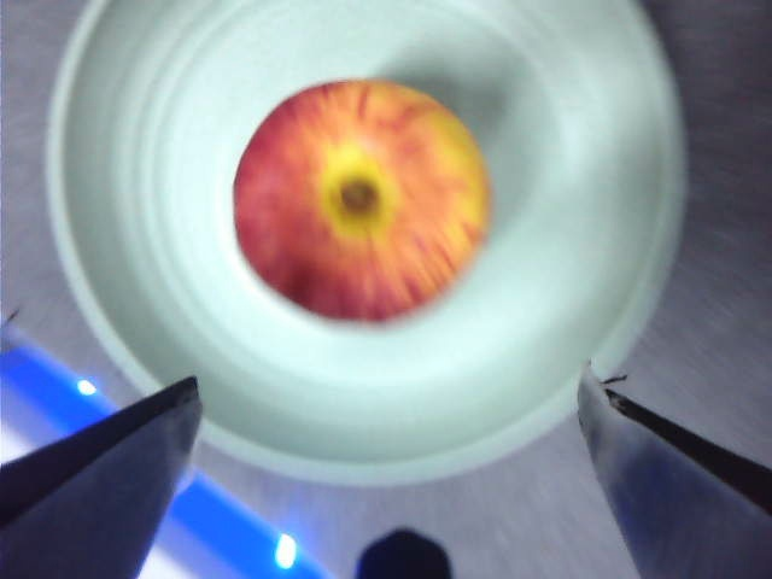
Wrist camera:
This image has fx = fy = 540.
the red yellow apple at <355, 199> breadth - 6.5 centimetres
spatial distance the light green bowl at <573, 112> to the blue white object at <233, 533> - 22.1 centimetres
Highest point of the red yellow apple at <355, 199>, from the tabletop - 6.9 centimetres
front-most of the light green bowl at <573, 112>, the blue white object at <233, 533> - the light green bowl
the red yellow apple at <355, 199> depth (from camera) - 13.4 centimetres
